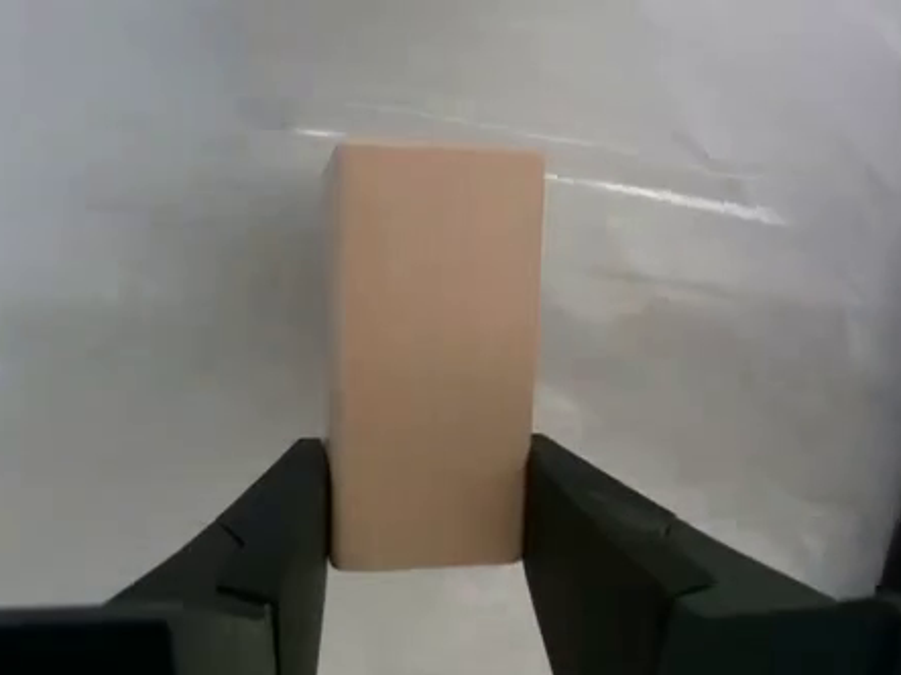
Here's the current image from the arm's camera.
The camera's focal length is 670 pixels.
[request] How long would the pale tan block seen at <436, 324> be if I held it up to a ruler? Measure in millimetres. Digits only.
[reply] 58
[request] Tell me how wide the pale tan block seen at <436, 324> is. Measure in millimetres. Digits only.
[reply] 28
